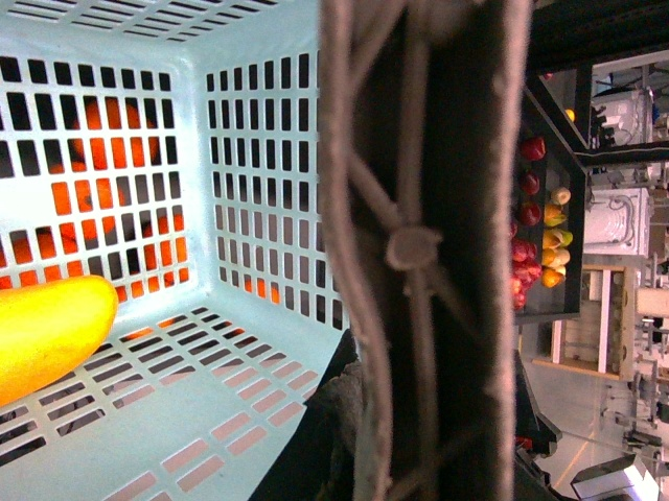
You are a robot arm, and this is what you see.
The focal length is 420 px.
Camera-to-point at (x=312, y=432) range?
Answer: The point at (x=312, y=432) lies at roughly 6.6 centimeters from the camera.
